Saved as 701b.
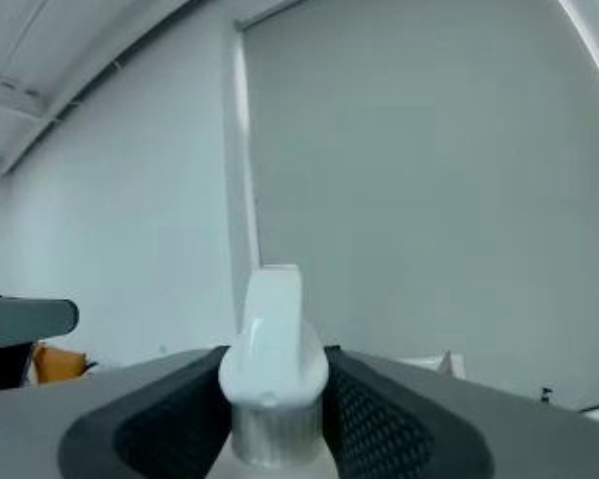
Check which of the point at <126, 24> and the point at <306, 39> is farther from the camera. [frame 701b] the point at <126, 24>
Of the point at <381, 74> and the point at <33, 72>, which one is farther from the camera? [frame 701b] the point at <33, 72>
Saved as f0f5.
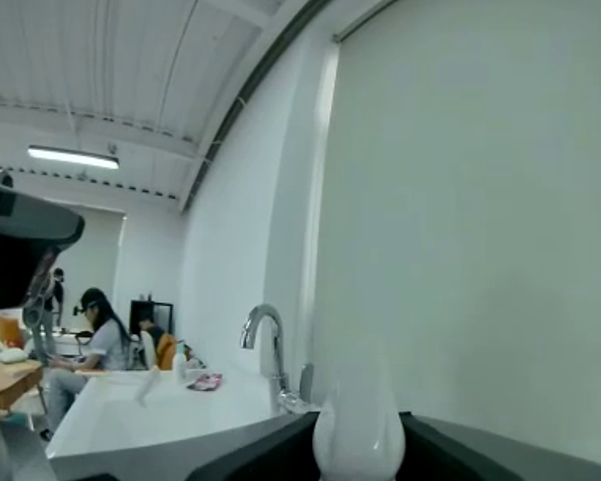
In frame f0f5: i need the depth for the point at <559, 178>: 0.29 m
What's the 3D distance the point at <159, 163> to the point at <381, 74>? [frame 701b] 1.17 m
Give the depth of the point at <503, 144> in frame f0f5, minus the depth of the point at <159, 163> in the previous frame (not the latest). -0.99 m
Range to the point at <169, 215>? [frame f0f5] 4.35 m
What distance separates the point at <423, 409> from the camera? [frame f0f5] 0.40 m
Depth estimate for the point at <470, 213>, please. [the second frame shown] 0.44 m
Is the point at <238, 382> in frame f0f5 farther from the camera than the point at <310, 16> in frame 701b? no
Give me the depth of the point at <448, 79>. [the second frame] 0.57 m
